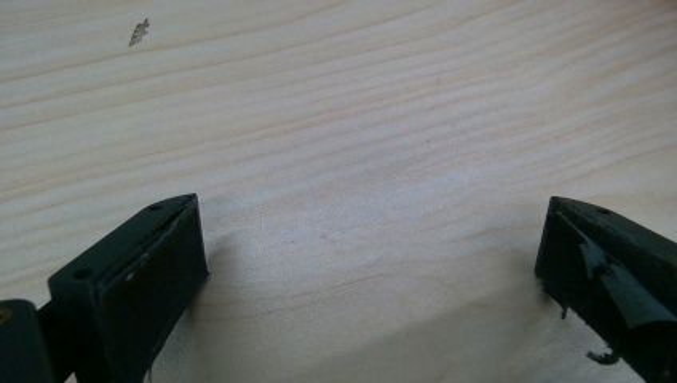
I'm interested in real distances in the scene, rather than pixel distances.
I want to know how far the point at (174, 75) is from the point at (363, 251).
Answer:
about 3.9 inches
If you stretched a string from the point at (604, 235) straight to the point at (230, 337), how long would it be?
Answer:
about 3.6 inches
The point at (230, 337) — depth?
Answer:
about 3.7 inches
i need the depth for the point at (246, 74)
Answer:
about 5.3 inches
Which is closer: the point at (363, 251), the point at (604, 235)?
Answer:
the point at (604, 235)
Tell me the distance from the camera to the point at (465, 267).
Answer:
about 4.0 inches
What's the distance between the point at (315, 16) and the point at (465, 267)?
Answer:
about 4.6 inches
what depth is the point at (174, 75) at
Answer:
about 5.3 inches
